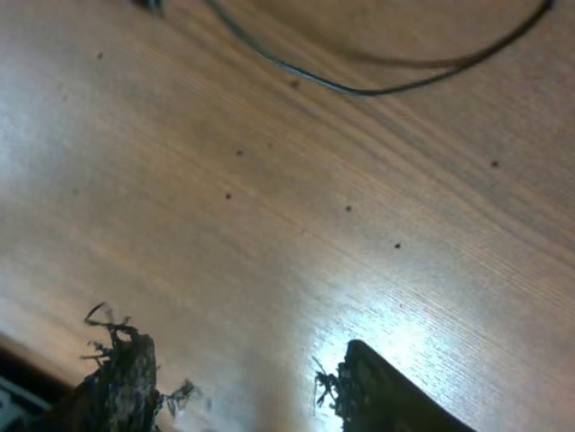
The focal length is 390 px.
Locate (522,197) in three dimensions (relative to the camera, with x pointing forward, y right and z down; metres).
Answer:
(0.264, 0.151, -0.012)

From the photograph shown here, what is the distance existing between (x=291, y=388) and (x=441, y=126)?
230 millimetres

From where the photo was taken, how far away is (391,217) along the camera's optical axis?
0.274 m

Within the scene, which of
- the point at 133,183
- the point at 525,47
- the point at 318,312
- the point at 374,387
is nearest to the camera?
the point at 374,387

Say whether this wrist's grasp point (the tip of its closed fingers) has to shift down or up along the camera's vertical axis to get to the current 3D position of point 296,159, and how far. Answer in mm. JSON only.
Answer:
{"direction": "up", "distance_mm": 73}

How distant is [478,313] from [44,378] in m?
0.374

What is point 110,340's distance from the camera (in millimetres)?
322

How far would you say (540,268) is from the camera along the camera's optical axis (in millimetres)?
277

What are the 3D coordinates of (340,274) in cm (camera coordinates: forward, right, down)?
(28.9, 3.8, 4.2)

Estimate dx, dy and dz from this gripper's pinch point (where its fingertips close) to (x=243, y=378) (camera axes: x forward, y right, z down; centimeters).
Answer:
(22.9, -2.8, 10.2)

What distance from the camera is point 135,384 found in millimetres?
75

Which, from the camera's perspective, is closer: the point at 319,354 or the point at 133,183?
the point at 133,183

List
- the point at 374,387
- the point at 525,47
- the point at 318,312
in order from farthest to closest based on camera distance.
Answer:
the point at 318,312 → the point at 525,47 → the point at 374,387

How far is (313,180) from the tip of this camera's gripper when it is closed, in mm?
186

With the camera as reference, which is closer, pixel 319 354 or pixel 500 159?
pixel 500 159

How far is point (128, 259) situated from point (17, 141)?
0.400 ft

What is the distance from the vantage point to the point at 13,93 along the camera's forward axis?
26.3 centimetres

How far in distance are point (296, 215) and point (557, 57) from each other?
0.591 feet

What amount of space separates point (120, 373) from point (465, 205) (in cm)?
25.0

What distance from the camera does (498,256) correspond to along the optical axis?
0.277 m

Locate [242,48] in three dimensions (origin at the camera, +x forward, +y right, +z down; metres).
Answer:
(0.246, -0.029, -0.107)

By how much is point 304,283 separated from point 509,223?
0.143 m

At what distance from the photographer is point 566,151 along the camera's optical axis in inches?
9.98

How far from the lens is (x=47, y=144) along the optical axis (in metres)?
0.273

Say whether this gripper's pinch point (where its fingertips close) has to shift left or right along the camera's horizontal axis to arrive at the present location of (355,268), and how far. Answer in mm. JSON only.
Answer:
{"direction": "right", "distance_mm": 57}

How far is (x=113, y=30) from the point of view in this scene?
0.811ft

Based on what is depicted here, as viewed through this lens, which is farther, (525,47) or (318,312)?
(318,312)
